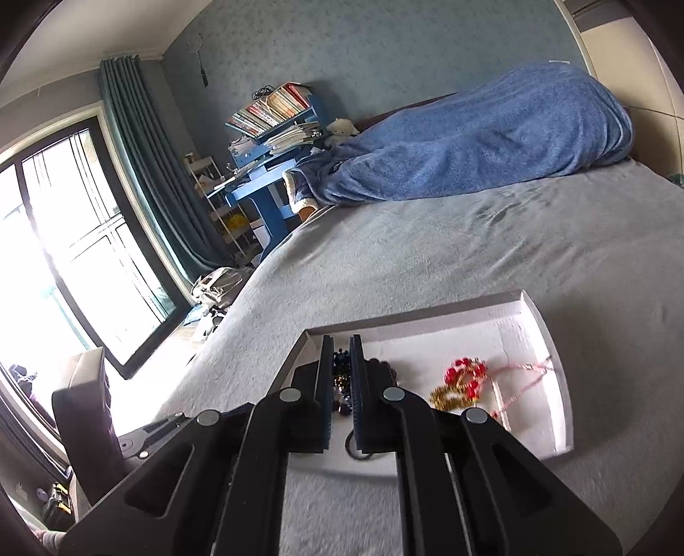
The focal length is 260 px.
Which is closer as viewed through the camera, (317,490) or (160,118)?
(317,490)

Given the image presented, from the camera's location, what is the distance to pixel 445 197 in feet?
2.515

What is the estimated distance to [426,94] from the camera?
1238 mm

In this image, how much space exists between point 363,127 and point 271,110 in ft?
2.021

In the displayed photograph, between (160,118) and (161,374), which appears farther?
(160,118)

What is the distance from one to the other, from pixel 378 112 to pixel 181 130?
1734 mm

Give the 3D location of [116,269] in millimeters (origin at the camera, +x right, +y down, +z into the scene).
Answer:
(-1670, -86, 1447)

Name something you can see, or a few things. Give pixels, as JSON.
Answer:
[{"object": "beads", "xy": [341, 368]}, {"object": "window", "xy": [64, 265]}, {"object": "thin pink chain", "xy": [526, 377]}]

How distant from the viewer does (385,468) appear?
185 mm

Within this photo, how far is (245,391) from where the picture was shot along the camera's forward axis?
34.6 cm

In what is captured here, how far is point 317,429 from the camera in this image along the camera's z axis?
2.55 inches

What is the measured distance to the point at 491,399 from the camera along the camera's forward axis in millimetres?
195

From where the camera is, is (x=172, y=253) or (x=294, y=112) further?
(x=172, y=253)

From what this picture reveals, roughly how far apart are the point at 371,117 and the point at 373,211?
0.995 meters

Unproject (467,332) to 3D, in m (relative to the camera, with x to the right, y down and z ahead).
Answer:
(0.149, 0.059, 0.275)

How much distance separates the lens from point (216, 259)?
6.397 feet

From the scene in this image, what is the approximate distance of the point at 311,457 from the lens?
0.220 metres

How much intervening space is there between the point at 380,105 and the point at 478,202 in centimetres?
118.6
